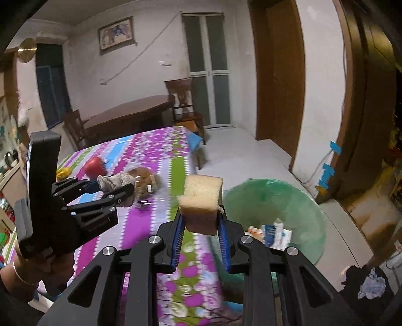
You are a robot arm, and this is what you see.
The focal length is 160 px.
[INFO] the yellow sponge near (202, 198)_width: 28mm
